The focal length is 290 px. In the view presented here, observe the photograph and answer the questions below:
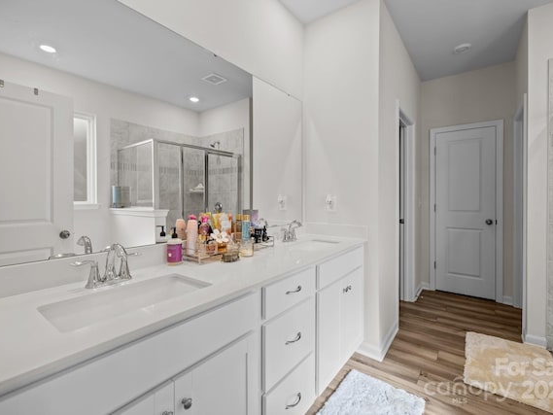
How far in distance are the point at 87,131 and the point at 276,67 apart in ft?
4.78

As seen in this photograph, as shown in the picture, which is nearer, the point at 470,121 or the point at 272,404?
the point at 272,404

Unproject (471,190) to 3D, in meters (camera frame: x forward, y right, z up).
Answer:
(3.30, 2.31, 0.21)

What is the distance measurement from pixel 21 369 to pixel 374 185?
2000 millimetres

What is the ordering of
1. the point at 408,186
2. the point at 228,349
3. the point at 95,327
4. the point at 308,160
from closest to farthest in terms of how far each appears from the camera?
the point at 95,327, the point at 228,349, the point at 308,160, the point at 408,186

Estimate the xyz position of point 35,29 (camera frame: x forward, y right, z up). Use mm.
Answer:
(1045, -860, 635)

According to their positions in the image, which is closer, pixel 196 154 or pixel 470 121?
pixel 196 154

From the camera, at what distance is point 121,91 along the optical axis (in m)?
1.30

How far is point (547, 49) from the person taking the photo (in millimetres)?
2160

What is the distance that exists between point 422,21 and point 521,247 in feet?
7.99

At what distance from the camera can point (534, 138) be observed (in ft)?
7.20

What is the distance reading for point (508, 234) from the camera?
121 inches

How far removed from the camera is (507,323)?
263 centimetres

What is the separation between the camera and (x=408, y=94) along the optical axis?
9.68 feet

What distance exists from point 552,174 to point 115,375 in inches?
117

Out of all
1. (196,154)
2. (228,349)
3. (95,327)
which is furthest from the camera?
(196,154)

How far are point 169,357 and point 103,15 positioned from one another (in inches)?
53.0

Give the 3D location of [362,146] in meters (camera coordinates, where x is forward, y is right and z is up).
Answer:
(2.14, 0.65, 0.46)

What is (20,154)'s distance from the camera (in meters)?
1.01

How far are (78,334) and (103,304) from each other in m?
0.38

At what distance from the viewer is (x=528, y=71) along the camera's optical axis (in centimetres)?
223

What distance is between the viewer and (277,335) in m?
1.23

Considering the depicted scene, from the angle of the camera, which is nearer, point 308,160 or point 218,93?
point 218,93
